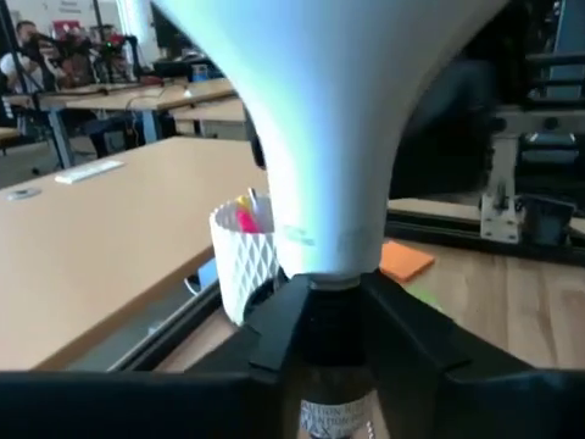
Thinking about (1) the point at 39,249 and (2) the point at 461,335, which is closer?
(2) the point at 461,335

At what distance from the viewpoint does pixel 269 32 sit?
3.09 inches

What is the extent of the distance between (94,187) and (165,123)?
1.641 meters

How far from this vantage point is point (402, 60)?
0.269ft

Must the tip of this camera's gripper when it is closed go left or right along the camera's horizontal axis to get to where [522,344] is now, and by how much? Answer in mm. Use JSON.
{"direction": "right", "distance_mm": 219}

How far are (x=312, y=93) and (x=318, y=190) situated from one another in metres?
0.022

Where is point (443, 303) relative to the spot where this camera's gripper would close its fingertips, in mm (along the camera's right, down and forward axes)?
(164, 79, 350)

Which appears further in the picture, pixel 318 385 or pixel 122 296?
pixel 122 296

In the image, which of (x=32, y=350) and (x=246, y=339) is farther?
(x=32, y=350)

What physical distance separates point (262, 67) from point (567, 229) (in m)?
0.582

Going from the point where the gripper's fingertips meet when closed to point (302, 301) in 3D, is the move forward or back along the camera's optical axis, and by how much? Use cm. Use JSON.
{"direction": "back", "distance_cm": 2.4}

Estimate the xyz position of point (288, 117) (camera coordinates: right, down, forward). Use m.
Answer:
(-0.001, -0.023, 0.088)

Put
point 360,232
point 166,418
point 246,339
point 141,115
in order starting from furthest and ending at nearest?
point 141,115 → point 360,232 → point 246,339 → point 166,418

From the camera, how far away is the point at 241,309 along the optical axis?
42.1 centimetres

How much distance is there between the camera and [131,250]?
2.213 feet

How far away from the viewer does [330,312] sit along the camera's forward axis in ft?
0.319

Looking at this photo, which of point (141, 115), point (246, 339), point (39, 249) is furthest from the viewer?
point (141, 115)

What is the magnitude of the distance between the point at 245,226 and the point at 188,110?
2.088 metres

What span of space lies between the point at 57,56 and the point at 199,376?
3736 mm

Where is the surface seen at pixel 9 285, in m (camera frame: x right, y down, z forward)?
(-0.419, 0.098, 0.590)

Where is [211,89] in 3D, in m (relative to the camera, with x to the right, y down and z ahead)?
(-0.571, -0.916, 2.809)

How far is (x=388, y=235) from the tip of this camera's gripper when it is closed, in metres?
0.533

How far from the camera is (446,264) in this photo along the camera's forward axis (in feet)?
1.759

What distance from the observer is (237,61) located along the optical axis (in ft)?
0.282

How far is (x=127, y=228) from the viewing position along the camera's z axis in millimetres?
757

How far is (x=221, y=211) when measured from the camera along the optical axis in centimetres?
43.7

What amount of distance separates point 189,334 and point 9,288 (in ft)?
1.109
